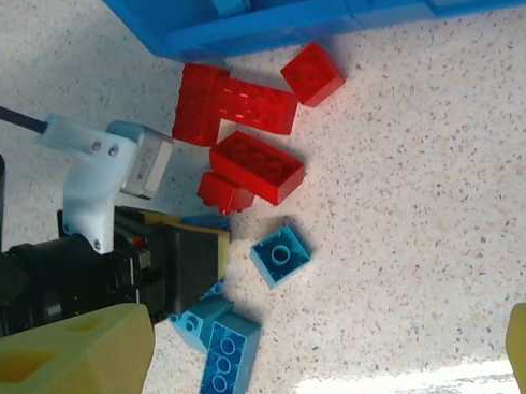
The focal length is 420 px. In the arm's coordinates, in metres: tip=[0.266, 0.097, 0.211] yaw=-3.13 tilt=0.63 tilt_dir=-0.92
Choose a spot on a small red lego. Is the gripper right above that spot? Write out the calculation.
Small red lego: at (217, 191)
Going straight down, the gripper lands at: (448, 228)
Error right in the picture ≈ -0.160 m
Error up in the picture ≈ 0.026 m
Picture right, in the arm's axes = (cos(yaw), sin(yaw)) = (cos(-3.13), sin(-3.13)) = (-1.000, -0.012)
Picture up, in the arm's axes = (-sin(yaw), cos(yaw)) = (0.012, -1.000)
Move = error right * picture right + error up * picture up = -0.160 * (-1.000, -0.012) + 0.026 * (0.012, -1.000) = (0.160, -0.024) m
New position = tip + move = (0.266, 0.097) + (0.160, -0.024) = (0.426, 0.073) m
Distance to move = sqrt(0.160^2 + (-0.024)^2) = 0.162 m
Lined up (within 0.02 m)? 0.162 >= 0.02, so no
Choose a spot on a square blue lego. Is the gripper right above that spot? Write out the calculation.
Square blue lego: at (279, 256)
Going straight down, the gripper lands at: (448, 228)
Error right in the picture ≈ -0.118 m
Error up in the picture ≈ -0.022 m
Picture right, in the arm's axes = (cos(yaw), sin(yaw)) = (cos(-3.13), sin(-3.13)) = (-1.000, -0.012)
Picture up, in the arm's axes = (-sin(yaw), cos(yaw)) = (0.012, -1.000)
Move = error right * picture right + error up * picture up = -0.118 * (-1.000, -0.012) + (-0.022) * (0.012, -1.000) = (0.118, 0.023) m
New position = tip + move = (0.266, 0.097) + (0.118, 0.023) = (0.384, 0.120) m
Distance to move = sqrt(0.118^2 + 0.023^2) = 0.120 m
Lined up (within 0.02 m)? 0.120 >= 0.02, so no
